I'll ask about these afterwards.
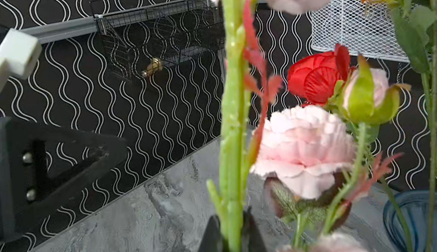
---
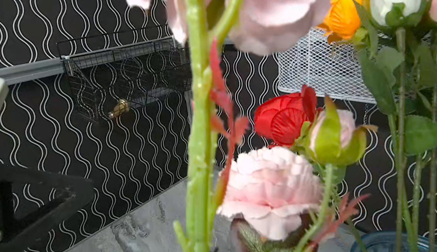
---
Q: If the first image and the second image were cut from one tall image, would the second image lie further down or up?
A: up
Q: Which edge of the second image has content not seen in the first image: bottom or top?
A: top
